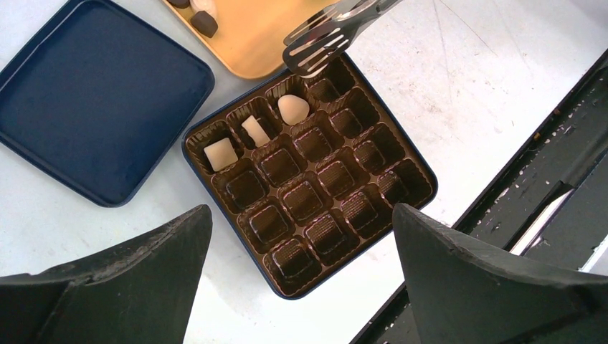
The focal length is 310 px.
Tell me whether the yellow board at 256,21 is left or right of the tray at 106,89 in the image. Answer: Right.
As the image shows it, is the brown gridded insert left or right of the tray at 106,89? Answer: Right.
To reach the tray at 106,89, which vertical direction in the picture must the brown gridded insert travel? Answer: Up.
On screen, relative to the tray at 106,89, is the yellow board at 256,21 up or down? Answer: Up.
